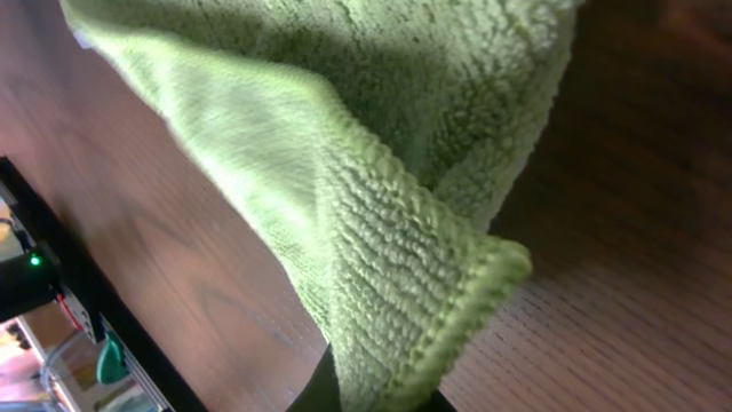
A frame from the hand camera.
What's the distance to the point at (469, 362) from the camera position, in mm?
126 mm or so.
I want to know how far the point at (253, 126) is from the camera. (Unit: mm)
Somewhere near 142 mm.
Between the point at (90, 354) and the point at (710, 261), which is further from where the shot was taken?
The point at (90, 354) is further.
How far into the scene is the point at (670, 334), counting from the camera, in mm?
Around 86 mm.
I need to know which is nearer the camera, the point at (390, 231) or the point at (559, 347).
The point at (390, 231) is closest.
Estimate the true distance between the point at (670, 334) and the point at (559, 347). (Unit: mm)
Close to 26 mm.
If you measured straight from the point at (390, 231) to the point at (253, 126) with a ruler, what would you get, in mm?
It's about 92 mm.
